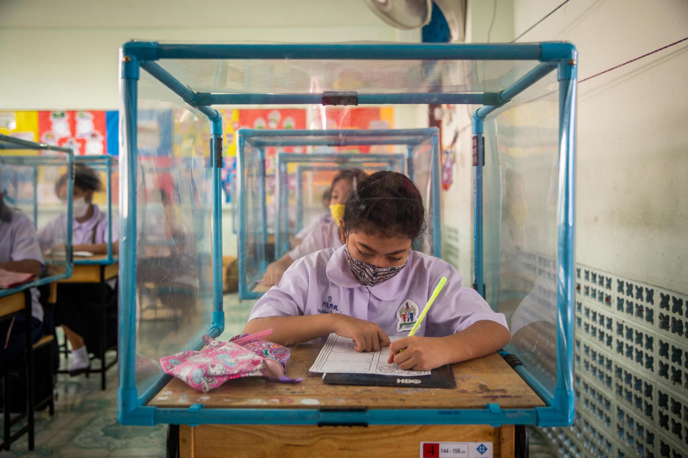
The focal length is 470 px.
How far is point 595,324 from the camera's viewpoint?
5.15ft

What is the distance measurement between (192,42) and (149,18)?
4.90 metres

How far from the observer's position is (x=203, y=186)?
1.34 meters

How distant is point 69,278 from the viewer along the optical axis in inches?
105

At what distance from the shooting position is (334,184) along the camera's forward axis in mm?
2035

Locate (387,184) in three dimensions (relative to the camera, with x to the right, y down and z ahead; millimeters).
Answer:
(102, -104, 1094)

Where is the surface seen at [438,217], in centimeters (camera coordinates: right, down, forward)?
(35, -4, 174)

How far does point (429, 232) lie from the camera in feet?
5.48

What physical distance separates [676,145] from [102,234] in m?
3.50

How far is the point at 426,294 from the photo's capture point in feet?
3.77

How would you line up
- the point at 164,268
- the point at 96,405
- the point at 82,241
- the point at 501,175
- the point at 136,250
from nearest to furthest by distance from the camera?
the point at 136,250 < the point at 164,268 < the point at 501,175 < the point at 96,405 < the point at 82,241

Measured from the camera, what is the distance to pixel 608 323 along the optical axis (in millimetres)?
1489

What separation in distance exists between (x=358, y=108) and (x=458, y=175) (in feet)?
5.74

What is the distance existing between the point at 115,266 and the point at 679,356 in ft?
10.3

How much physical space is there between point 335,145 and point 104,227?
7.38 ft

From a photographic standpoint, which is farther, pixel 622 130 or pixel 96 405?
pixel 96 405

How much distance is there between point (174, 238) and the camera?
3.63ft

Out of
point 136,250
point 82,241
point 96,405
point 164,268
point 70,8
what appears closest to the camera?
point 136,250

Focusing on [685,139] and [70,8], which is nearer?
[685,139]

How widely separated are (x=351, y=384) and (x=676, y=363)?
87 centimetres

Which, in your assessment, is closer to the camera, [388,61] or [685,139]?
[388,61]

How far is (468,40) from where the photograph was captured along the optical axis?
2781 mm

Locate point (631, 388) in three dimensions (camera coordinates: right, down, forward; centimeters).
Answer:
(83, 46, 135)
